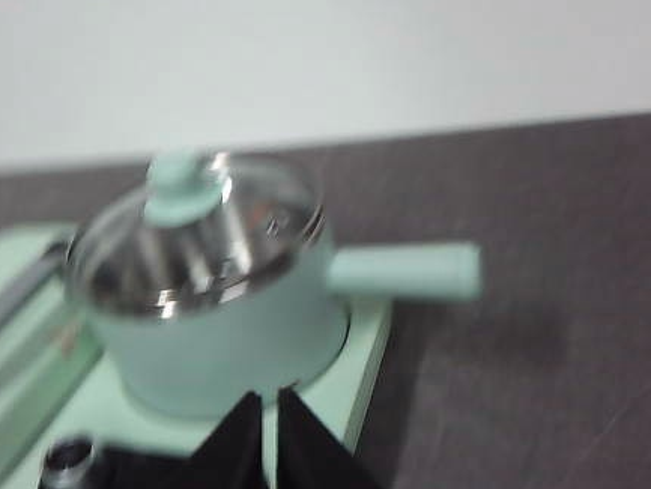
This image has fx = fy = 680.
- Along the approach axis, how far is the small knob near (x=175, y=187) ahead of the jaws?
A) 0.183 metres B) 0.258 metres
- B
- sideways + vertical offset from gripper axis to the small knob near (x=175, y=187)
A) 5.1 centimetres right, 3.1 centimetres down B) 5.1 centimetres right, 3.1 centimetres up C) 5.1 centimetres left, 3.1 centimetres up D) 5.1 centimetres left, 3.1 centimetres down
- D
